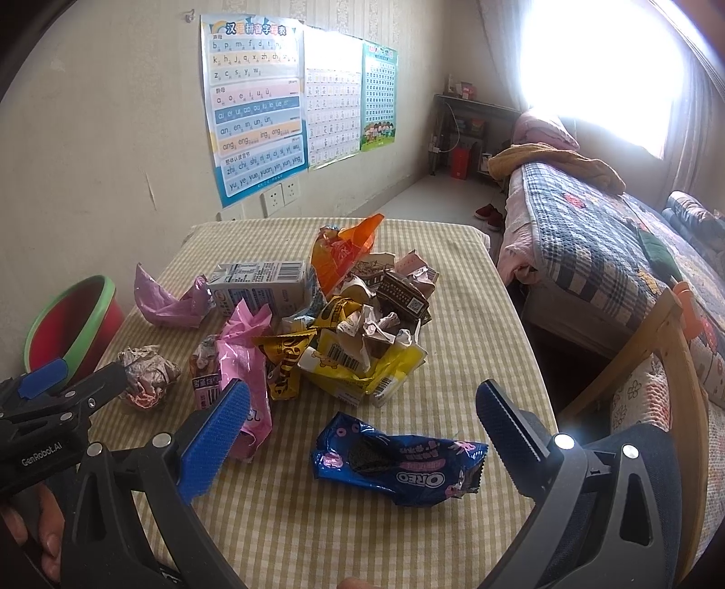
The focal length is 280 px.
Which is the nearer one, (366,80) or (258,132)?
(258,132)

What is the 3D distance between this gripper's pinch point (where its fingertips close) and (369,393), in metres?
0.09

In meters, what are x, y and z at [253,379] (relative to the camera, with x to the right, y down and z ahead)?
(-0.089, 0.061, 0.209)

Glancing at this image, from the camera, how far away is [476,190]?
1.96m

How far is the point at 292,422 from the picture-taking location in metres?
0.22

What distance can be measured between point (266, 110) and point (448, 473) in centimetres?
93.5

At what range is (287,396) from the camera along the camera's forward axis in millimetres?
218

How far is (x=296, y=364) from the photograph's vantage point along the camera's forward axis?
0.714 feet

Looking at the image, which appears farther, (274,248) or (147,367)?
(274,248)

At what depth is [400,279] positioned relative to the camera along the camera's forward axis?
0.908ft

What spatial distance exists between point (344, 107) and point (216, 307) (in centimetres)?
105.5

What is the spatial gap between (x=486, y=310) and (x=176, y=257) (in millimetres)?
497

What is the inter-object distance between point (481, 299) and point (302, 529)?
32.1cm

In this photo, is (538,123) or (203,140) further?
(538,123)

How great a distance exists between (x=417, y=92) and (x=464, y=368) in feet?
6.37

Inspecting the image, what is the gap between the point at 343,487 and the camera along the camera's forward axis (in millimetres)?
180

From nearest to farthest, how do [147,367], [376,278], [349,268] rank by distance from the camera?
[147,367]
[349,268]
[376,278]

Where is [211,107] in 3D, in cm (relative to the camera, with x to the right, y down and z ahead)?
(-39.2, -51.0, 50.4)

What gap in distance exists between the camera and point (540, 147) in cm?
104.5

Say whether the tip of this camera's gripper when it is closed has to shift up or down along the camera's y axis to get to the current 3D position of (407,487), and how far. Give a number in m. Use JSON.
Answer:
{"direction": "down", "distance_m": 0.097}

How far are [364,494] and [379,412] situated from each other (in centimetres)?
7.6

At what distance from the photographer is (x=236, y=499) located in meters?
0.16

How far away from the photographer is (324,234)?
34.9cm

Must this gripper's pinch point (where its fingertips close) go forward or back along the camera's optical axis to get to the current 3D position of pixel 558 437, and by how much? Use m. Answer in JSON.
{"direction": "back", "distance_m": 0.069}

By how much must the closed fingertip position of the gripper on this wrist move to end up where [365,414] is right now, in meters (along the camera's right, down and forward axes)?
(0.001, 0.059, 0.100)

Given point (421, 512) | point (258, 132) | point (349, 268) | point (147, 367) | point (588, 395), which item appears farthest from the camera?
point (258, 132)

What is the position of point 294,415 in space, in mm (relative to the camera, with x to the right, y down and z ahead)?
(-61, 97, 226)
